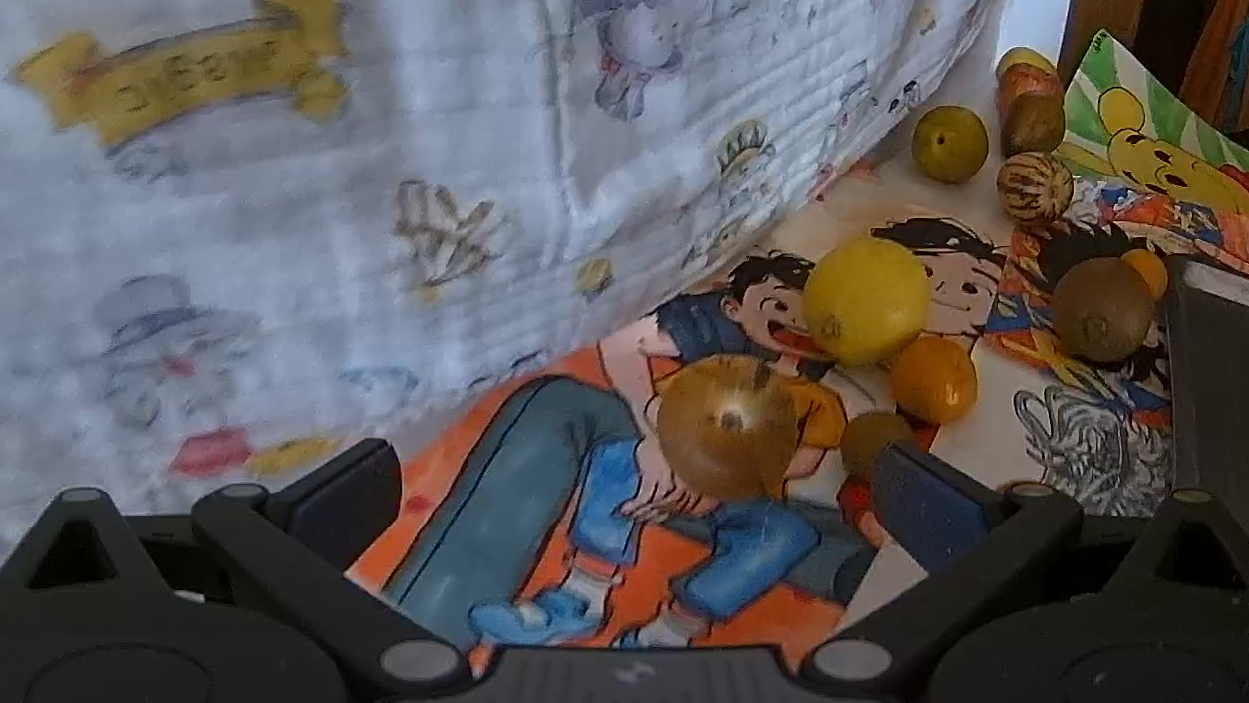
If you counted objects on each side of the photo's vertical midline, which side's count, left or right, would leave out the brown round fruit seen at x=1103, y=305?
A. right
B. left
B
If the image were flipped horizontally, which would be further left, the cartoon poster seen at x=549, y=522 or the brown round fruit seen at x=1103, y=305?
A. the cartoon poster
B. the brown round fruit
B
